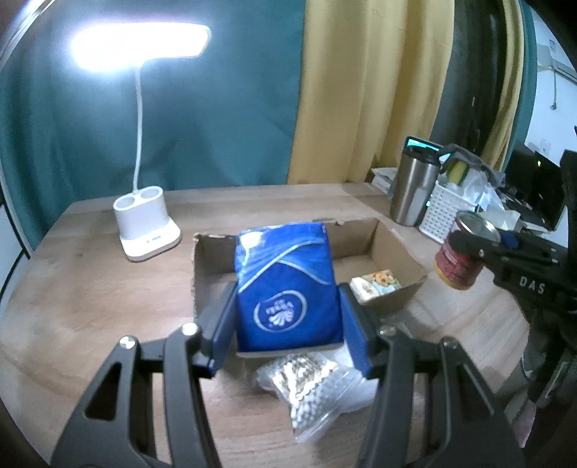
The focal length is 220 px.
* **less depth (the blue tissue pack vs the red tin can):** the blue tissue pack
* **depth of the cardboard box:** 13.2 inches
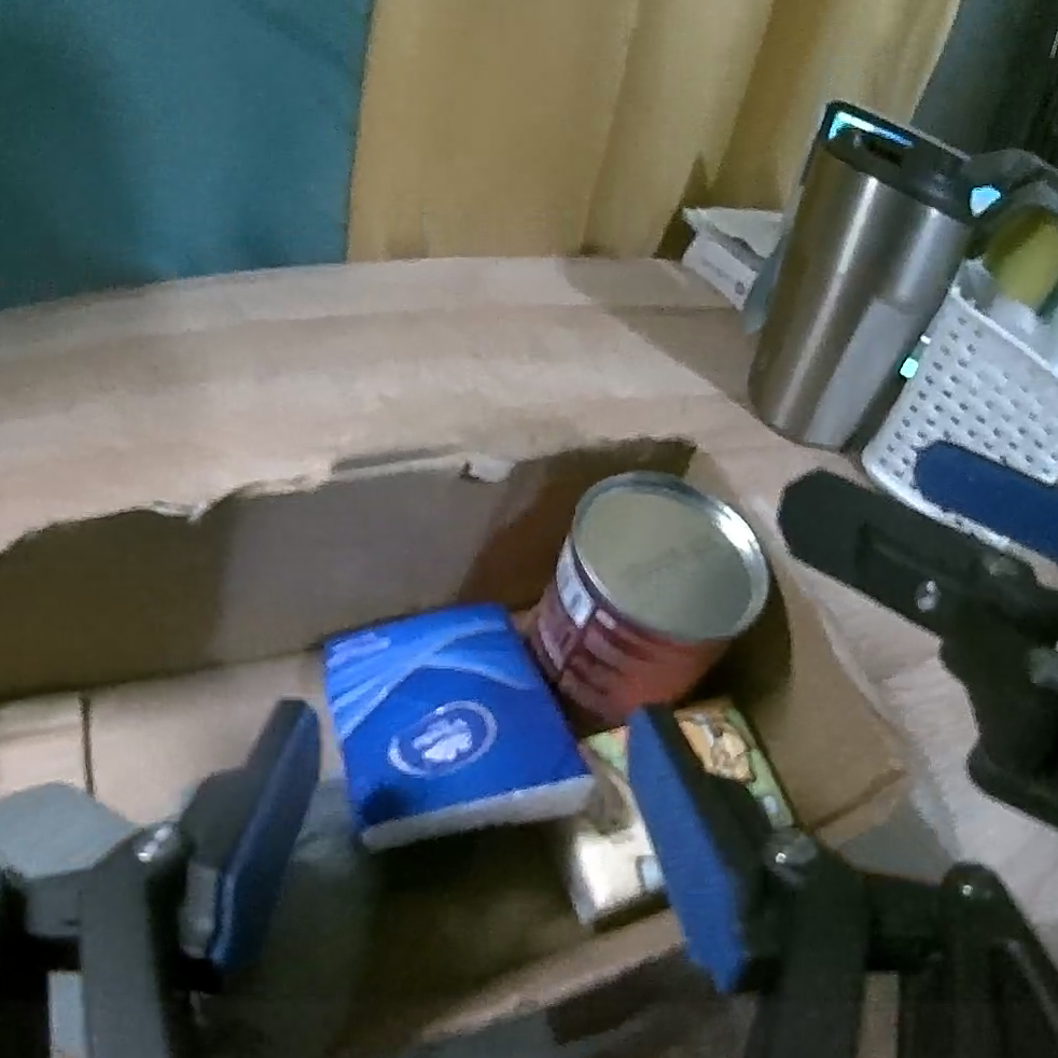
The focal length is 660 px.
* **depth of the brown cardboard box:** 6.8 inches
